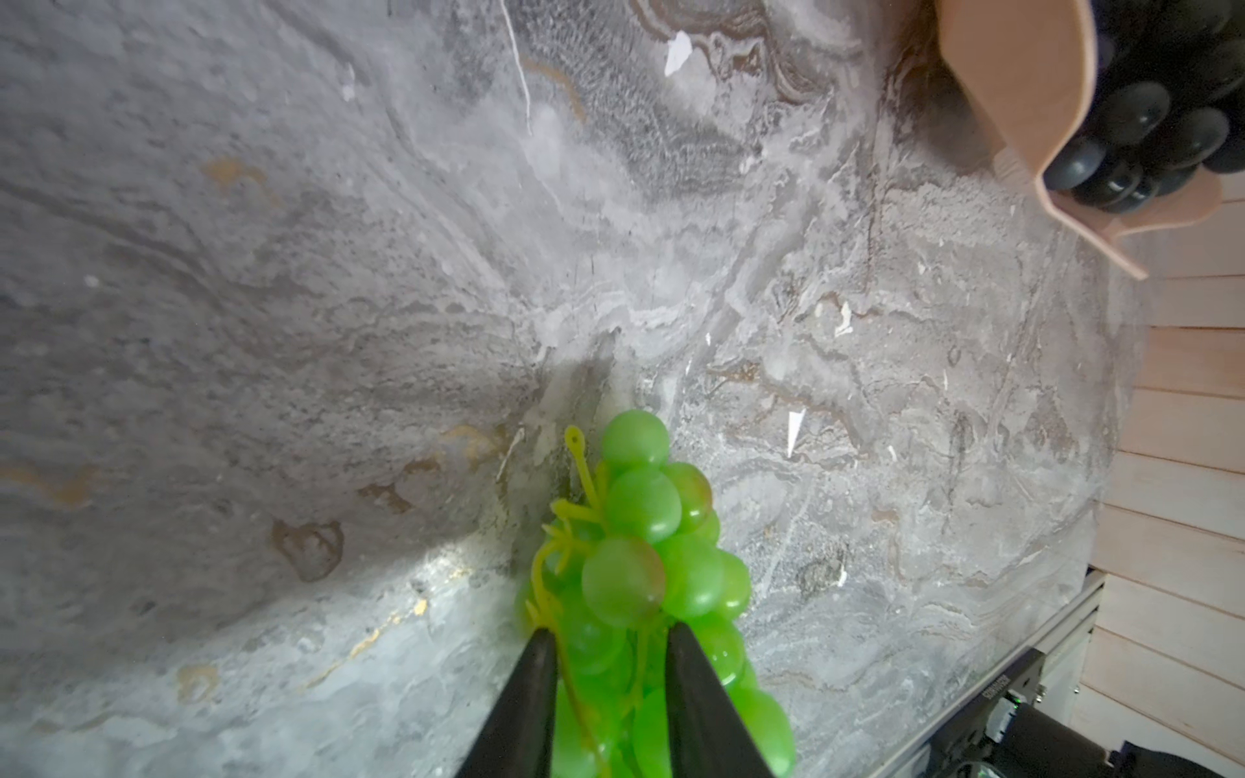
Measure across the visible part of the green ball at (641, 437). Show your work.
Actual size ~ 1.8 cm
Endpoints: (601, 445), (667, 433)
Size in the image = sqrt((667 - 601)**2 + (445 - 433)**2) = 67 px
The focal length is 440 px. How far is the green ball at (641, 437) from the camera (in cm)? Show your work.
Distance from the camera = focal length * actual size / size in the image = 440 * 1.8 / 67 = 11.8 cm
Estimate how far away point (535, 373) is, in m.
0.12
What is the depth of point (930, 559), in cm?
27.3
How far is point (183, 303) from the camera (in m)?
0.08
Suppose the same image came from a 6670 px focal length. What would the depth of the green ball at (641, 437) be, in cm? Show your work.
Distance from the camera = focal length * actual size / size in the image = 6670 * 1.8 / 67 = 179.2 cm
